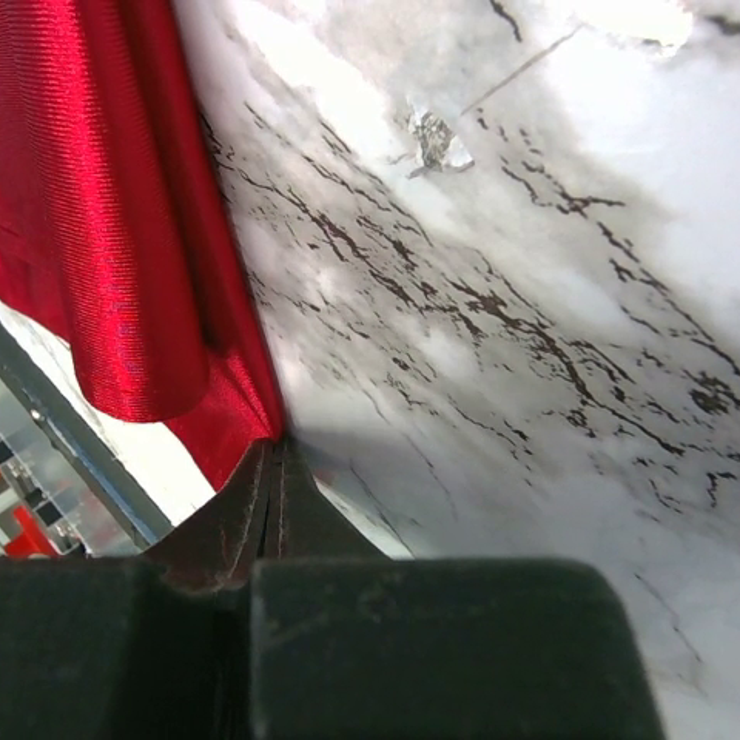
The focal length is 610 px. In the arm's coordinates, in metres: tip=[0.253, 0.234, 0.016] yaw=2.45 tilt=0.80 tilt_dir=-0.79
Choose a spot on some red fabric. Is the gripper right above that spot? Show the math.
Red fabric: pixel (76, 188)
Going straight down, the gripper lands at: (286, 445)
Offset right in the image ≈ -0.023 m
Offset up in the image ≈ 0.070 m
Image right, in the arm's axes = (cos(yaw), sin(yaw)) = (cos(2.45), sin(2.45)) = (-0.770, 0.638)
Image up, in the arm's axes = (-sin(yaw), cos(yaw)) = (-0.638, -0.770)
Move = offset right · image right + offset up · image up = -0.023 · (-0.770, 0.638) + 0.070 · (-0.638, -0.770) = (-0.027, -0.069) m
Target = tip + move = (0.253, 0.234) + (-0.027, -0.069) = (0.226, 0.165) m
Distance to move = √((-0.027)² + (-0.069)²) = 0.074 m
Lined up (within 0.02 m)? 0.074 ≥ 0.02, so no
